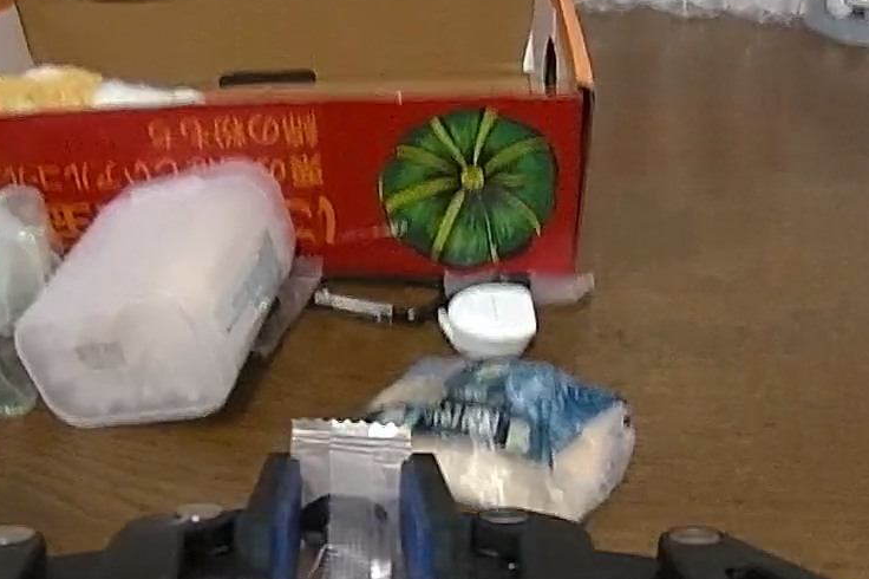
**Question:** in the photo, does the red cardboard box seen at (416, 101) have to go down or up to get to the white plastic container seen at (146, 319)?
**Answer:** down

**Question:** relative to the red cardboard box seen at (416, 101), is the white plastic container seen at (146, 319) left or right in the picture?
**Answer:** left

